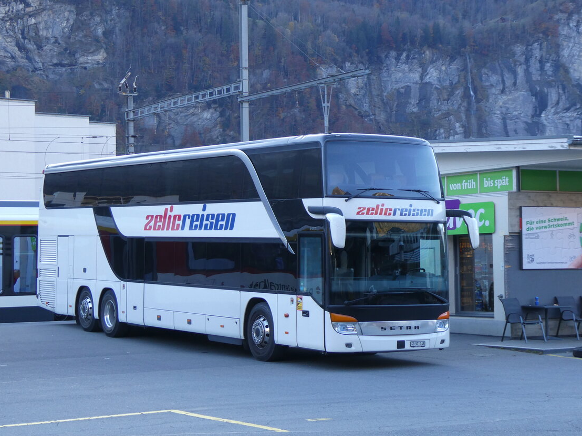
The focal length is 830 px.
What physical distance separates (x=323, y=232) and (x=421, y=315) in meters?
2.13

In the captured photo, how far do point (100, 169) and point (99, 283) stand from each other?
2.57 metres

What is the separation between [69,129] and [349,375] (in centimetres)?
4701

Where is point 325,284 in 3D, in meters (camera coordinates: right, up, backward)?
(0.55, -1.04, -12.93)

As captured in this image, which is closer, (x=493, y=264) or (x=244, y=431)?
(x=244, y=431)

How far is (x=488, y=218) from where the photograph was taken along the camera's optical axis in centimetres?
1866

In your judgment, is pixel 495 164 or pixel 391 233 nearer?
pixel 391 233

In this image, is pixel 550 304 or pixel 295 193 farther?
pixel 550 304

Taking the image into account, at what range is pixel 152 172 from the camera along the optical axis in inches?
668

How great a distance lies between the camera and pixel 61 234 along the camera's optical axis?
19.9 meters

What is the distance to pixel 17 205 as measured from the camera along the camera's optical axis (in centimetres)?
2210

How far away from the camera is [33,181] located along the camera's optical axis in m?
54.9

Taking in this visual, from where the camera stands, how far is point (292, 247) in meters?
13.6

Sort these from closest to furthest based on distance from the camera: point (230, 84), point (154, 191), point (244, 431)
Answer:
point (244, 431) < point (154, 191) < point (230, 84)

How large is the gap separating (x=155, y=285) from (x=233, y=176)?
10.7ft

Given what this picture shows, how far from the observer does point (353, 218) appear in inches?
514

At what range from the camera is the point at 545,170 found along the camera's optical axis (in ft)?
61.4

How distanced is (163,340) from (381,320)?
660 centimetres

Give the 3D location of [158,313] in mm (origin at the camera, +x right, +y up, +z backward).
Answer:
(-2655, -1921, -16619)

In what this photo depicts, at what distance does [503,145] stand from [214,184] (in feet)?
21.5

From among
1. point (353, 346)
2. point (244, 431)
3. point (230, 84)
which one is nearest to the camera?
point (244, 431)

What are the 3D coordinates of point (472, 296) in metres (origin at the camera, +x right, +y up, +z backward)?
(4.26, -1.85, -19.43)

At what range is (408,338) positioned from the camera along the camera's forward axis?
13.3 m
